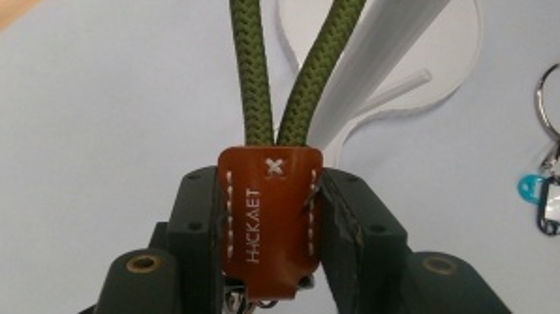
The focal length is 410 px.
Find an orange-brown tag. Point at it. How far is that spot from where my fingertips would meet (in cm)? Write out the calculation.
Where the fingertips would meet: at (262, 191), depth ≈ 10.8 cm
Orange-brown tag: at (267, 175), depth ≈ 10.2 cm
Forward = object depth − fingertip depth = 10.2 − 10.8 = -0.6 cm
Right of the fingertips ≈ 0.1 cm
Down from the fingertips ≈ -0.4 cm
Distance = √(forward² + right² + down²) = √((-0.6)² + 0.1² + (-0.4)²) = 0.7 cm
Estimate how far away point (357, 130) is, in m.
0.32
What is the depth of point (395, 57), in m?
0.15
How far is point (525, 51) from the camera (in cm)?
34.4
